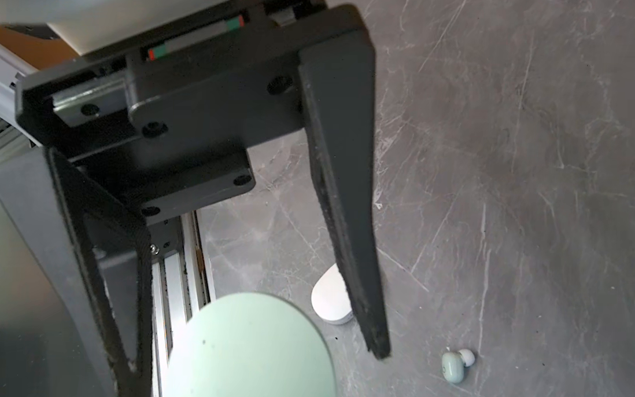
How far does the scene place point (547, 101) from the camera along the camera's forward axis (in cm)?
40.5

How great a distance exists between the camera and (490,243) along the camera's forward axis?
1.189 ft

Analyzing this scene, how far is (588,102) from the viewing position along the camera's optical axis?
394 mm

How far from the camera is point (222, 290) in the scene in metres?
0.415

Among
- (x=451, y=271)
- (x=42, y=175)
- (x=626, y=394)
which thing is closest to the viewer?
(x=42, y=175)

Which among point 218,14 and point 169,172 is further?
point 169,172

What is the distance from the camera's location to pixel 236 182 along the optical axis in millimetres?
155

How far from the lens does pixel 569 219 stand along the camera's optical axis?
35.5 centimetres

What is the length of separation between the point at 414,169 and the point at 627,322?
192 millimetres

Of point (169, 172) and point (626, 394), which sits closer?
point (169, 172)

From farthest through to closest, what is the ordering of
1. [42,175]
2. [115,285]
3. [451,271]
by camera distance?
[451,271] > [115,285] > [42,175]

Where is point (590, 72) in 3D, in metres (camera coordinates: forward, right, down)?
(0.406, 0.241, -0.106)

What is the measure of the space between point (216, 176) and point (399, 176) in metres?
0.293

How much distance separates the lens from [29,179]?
0.323 ft

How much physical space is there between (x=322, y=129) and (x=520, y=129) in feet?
1.148

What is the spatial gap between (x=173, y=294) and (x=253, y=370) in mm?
389

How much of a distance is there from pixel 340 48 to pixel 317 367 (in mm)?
74

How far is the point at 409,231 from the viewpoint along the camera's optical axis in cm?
38.7

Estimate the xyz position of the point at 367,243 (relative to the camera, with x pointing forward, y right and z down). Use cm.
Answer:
(10.4, 1.2, 1.1)

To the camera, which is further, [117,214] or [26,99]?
[117,214]

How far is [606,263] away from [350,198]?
12.28 inches

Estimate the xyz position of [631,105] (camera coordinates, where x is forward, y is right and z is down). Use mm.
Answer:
(383, 259, -72)

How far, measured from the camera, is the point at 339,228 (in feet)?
0.344
